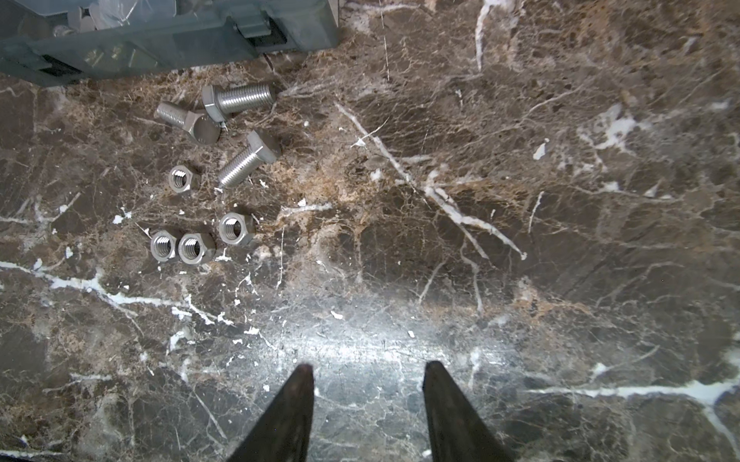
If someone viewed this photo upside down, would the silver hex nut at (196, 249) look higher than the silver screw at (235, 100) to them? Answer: yes
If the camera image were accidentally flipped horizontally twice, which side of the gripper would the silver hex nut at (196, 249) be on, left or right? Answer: left
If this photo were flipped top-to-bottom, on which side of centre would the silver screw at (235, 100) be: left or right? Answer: left
